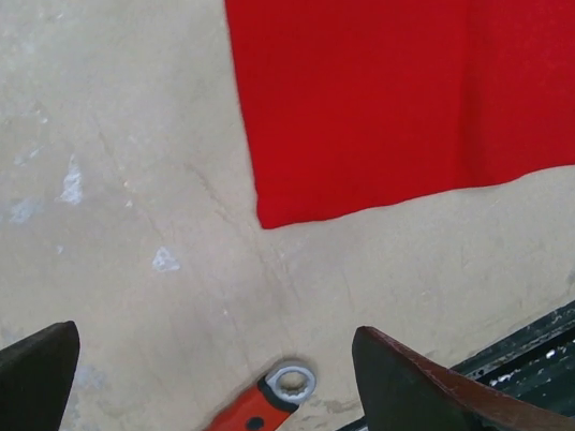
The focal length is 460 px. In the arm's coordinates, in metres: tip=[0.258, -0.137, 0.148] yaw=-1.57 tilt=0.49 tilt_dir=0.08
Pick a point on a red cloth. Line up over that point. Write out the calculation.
Red cloth: at (416, 98)
Going straight down, the gripper lands at: (234, 217)
Gap right in the picture ~ 0.096 m
Gap up in the picture ~ 0.069 m
Picture right, in the arm's axes = (cos(yaw), sin(yaw)) = (cos(-1.57), sin(-1.57)) = (0.001, -1.000)
Picture up, in the arm's axes = (-sin(yaw), cos(yaw)) = (1.000, 0.001)
Move = gap right * picture right + gap up * picture up = 0.096 * (0.001, -1.000) + 0.069 * (1.000, 0.001) = (0.069, -0.096) m
Goal = tip + move = (0.258, -0.137) + (0.069, -0.096) = (0.327, -0.233) m
Length of the move = sqrt(0.069**2 + (-0.096)**2) = 0.118 m
Already lined up (within 0.02 m)? 0.118 >= 0.02, so no
